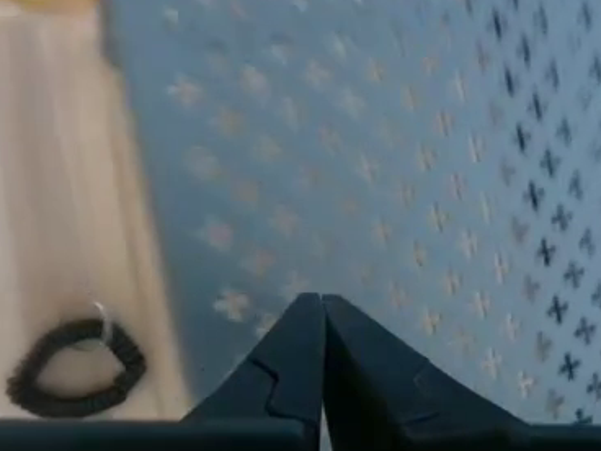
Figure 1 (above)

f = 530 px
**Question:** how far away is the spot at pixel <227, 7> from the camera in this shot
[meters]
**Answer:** roughly 0.117 metres

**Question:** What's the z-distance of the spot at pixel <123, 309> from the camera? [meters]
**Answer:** roughly 0.235 metres

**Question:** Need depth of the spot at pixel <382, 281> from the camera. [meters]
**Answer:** roughly 0.134 metres

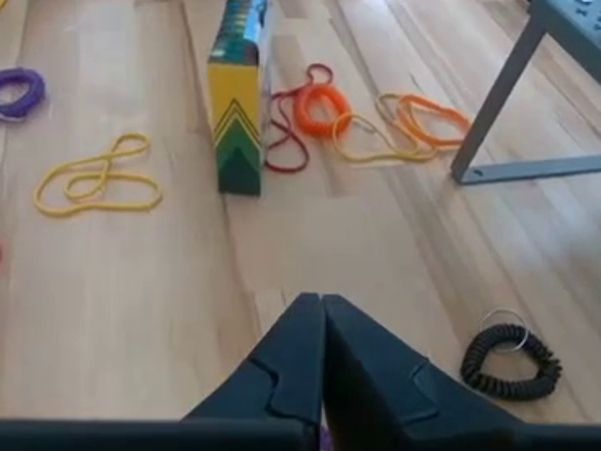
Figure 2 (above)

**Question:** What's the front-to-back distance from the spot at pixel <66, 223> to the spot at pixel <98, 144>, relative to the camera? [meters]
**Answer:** roughly 0.047 metres

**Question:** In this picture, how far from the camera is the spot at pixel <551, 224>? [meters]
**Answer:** roughly 0.372 metres

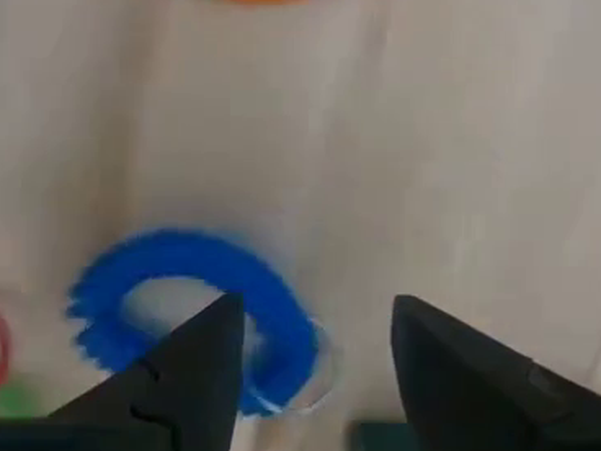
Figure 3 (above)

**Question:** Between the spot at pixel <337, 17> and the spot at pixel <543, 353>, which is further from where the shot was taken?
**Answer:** the spot at pixel <543, 353>

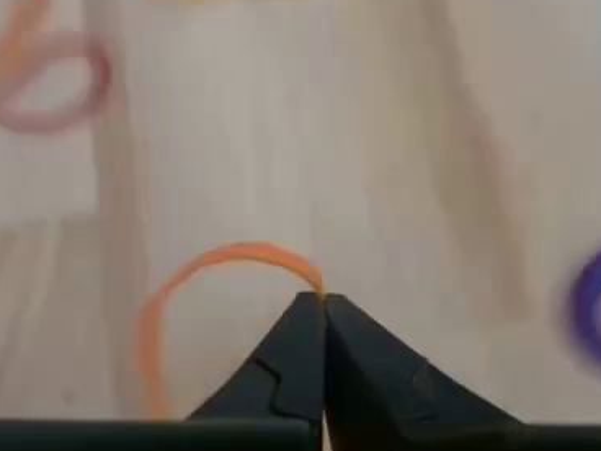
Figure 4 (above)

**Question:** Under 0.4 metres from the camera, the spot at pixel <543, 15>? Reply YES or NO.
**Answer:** YES

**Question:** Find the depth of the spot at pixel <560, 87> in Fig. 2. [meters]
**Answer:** roughly 0.494 metres

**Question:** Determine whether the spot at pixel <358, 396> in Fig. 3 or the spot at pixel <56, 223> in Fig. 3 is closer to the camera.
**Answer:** the spot at pixel <56, 223> in Fig. 3

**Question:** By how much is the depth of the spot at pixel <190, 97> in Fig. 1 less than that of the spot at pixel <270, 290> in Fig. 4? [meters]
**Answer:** 0.065 metres

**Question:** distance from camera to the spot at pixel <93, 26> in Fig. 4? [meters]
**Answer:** roughly 0.201 metres

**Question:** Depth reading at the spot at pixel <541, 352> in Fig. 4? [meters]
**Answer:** roughly 0.176 metres

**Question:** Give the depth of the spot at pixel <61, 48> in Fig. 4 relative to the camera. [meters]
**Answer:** roughly 0.198 metres

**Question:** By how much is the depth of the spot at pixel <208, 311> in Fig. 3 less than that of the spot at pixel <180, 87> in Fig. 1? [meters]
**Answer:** 0.021 metres

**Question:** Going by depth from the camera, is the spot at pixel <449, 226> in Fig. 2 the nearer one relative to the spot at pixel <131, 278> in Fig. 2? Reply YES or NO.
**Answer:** NO

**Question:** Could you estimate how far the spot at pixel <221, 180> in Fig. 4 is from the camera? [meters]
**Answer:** roughly 0.187 metres

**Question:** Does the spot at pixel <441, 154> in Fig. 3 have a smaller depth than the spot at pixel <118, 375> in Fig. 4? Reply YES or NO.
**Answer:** YES

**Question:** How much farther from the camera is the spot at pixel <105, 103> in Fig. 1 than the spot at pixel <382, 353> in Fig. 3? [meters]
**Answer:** 0.098 metres

